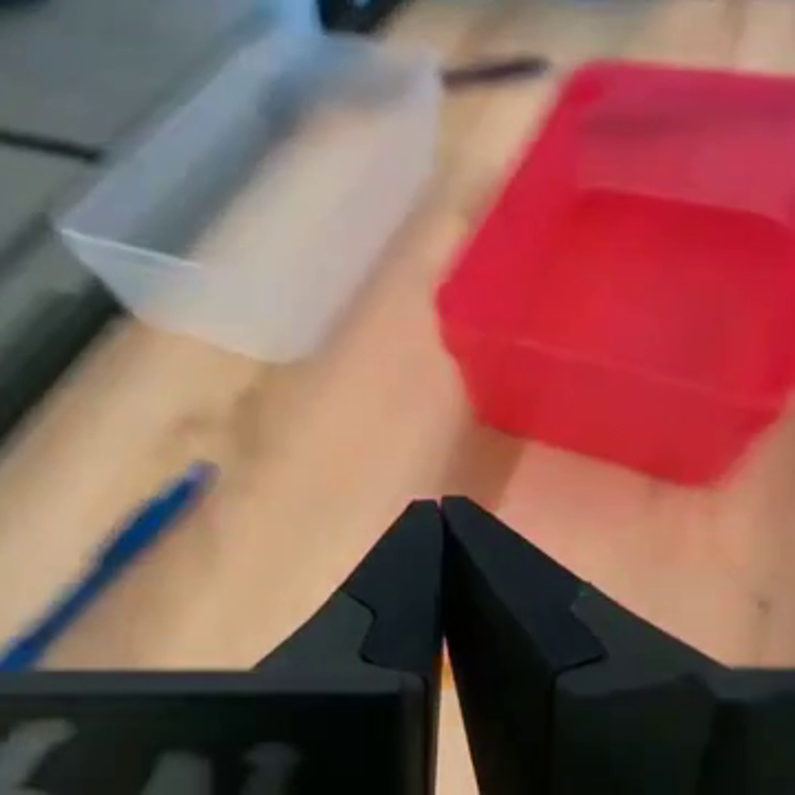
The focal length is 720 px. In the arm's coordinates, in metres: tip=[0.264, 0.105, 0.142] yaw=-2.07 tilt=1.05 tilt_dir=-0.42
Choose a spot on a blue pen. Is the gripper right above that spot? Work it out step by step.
Blue pen: at (157, 515)
Going straight down, the gripper lands at: (471, 770)
Error right in the picture ≈ -0.121 m
Error up in the picture ≈ 0.099 m
Picture right, in the arm's axes = (cos(yaw), sin(yaw)) = (cos(-2.07), sin(-2.07)) = (-0.479, -0.878)
Picture up, in the arm's axes = (-sin(yaw), cos(yaw)) = (0.878, -0.479)
Move = error right × picture right + error up × picture up = -0.121 × (-0.479, -0.878) + 0.099 × (0.878, -0.479) = (0.145, 0.059) m
Target = tip + move = (0.264, 0.105) + (0.145, 0.059) = (0.409, 0.164) m
Length of the move = √(0.145² + 0.059²) = 0.157 m
Lined up (within 0.02 m)? 0.157 ≥ 0.02, so no
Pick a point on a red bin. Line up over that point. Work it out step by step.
Red bin: at (630, 299)
Going straight down, the gripper lands at: (471, 770)
Error right in the picture ≈ 0.092 m
Error up in the picture ≈ 0.198 m
Picture right, in the arm's axes = (cos(yaw), sin(yaw)) = (cos(-2.07), sin(-2.07)) = (-0.479, -0.878)
Picture up, in the arm's axes = (-sin(yaw), cos(yaw)) = (0.878, -0.479)
Move = error right × picture right + error up × picture up = 0.092 × (-0.479, -0.878) + 0.198 × (0.878, -0.479) = (0.130, -0.176) m
Target = tip + move = (0.264, 0.105) + (0.130, -0.176) = (0.394, -0.071) m
Length of the move = √(0.130² + (-0.176)²) = 0.219 m
Lined up before the move (within 0.02 m)? 0.219 ≥ 0.02, so no
